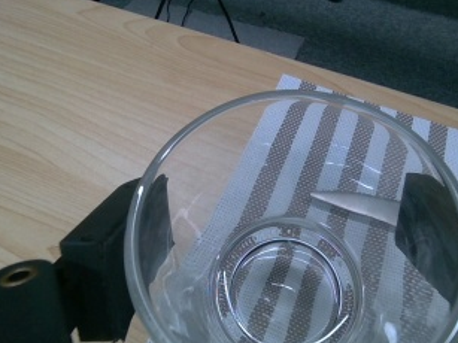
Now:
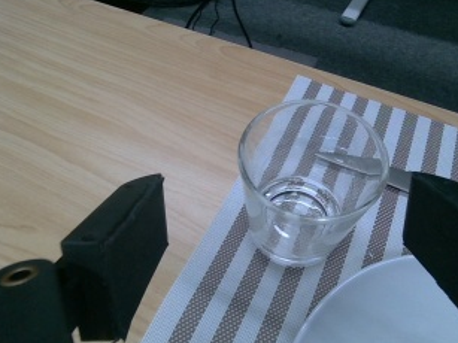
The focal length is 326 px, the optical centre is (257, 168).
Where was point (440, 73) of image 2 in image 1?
[435, 51]
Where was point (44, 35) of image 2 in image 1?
out of view
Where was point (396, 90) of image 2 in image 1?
[388, 70]
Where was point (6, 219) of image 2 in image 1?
out of view
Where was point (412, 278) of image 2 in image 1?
out of view
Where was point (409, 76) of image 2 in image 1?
[402, 55]
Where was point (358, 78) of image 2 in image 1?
[349, 58]
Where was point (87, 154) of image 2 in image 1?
out of view
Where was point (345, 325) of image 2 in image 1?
out of view
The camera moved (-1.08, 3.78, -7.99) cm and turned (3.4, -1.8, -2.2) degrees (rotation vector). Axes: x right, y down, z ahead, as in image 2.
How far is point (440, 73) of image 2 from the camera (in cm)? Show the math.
Match in image 1: (435, 51)
Lens distortion: small
With the camera's turn undone = (435, 51) rotated by (-3.4, 1.8, 2.2) degrees = (449, 78)
Shift in x = 449 − 440 = 9 px, too small to triangulate
Depth by eye ≈ 133.5 cm
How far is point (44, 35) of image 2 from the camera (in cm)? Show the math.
Match in image 1: out of view, so can't triangulate
Depth by eye ≈ 34.3 cm
